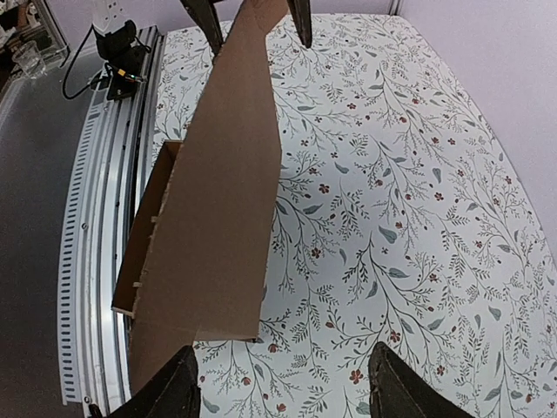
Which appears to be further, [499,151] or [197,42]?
[197,42]

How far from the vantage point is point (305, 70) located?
58.7 cm

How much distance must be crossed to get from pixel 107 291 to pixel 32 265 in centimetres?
17.7

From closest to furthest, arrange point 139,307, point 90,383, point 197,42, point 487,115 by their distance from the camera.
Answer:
point 139,307, point 90,383, point 487,115, point 197,42

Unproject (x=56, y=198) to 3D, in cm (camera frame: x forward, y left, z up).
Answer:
(44.6, 41.8, 1.7)

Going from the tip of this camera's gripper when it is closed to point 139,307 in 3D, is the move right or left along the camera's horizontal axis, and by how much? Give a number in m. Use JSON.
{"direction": "left", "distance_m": 0.056}

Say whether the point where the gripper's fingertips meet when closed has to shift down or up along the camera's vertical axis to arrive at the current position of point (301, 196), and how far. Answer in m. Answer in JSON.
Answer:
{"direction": "up", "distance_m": 0.069}

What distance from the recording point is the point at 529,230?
0.424 meters

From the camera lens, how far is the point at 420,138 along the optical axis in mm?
510

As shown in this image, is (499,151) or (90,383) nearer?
(90,383)

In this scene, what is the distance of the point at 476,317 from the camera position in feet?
1.188

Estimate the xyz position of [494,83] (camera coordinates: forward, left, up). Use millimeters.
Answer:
(486, -464, 268)

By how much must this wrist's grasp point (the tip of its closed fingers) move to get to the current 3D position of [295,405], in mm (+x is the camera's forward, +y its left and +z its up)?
(226, -19, -198)

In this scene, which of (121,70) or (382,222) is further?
(121,70)

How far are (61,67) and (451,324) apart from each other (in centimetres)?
109.7

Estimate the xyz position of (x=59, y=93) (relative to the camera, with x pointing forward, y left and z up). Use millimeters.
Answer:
(582, 569, 294)

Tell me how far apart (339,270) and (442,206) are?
21.3cm

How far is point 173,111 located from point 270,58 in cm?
24.7

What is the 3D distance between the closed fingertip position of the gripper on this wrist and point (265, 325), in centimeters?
29.2

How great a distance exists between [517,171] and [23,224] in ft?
3.263

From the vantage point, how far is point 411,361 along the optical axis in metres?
0.340

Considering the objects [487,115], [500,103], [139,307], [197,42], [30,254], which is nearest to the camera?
[139,307]

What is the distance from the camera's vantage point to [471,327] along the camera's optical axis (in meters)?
0.355

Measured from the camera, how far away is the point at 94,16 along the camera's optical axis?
16.47 inches

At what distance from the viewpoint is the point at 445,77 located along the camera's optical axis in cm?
60.4

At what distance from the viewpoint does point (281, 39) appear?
64.5cm

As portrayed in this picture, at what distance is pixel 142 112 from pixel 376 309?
55.0 cm
